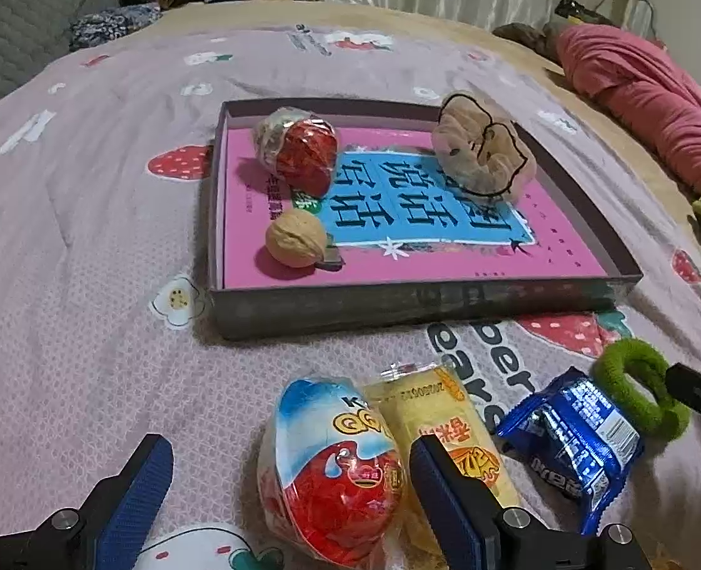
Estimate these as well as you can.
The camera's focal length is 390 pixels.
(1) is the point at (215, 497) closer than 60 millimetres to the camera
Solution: Nope.
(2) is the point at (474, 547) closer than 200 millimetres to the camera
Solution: Yep.
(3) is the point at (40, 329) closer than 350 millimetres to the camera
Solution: Yep.
